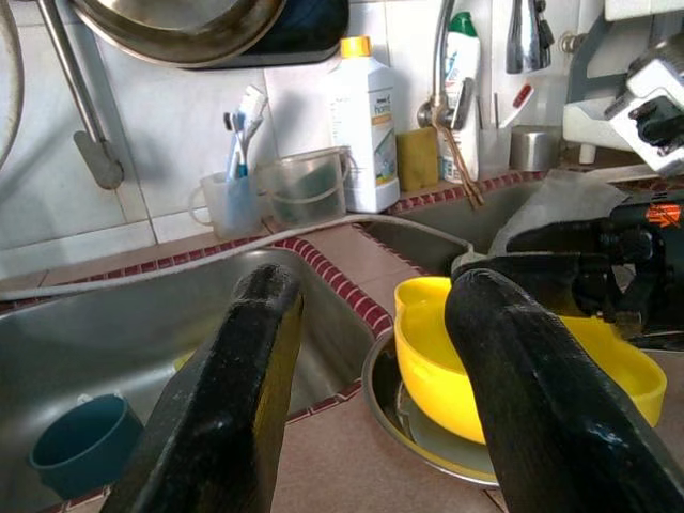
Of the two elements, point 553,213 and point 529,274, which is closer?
point 529,274

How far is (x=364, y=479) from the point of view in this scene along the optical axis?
0.221m

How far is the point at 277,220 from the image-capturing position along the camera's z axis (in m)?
0.569

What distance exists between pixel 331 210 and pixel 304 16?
0.802ft

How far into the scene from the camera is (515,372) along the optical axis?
2.73 inches

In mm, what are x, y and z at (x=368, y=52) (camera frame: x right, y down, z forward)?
(30, -264, 562)

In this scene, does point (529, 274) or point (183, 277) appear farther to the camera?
point (183, 277)

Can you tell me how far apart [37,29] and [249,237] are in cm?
32.7

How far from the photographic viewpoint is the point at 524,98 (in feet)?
2.318

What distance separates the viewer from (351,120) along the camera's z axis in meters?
0.570

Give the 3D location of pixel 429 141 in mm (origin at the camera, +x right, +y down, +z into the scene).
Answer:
(133, -180, 686)

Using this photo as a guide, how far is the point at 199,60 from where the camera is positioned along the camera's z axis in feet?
1.692

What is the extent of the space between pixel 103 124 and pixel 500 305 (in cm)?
57.9

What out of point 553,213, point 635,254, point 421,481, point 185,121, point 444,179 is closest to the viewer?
point 635,254

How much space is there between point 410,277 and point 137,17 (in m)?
0.401

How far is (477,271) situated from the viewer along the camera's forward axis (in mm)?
103

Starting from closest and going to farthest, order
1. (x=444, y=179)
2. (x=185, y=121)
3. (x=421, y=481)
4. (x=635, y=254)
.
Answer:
(x=635, y=254)
(x=421, y=481)
(x=185, y=121)
(x=444, y=179)

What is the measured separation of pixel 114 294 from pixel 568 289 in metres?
0.495

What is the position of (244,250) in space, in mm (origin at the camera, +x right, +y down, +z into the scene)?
(-129, -5, 550)

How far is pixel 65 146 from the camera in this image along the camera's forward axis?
0.520 meters

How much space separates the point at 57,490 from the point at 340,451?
0.281 metres

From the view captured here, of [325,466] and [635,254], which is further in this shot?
[325,466]

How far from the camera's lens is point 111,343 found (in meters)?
0.532
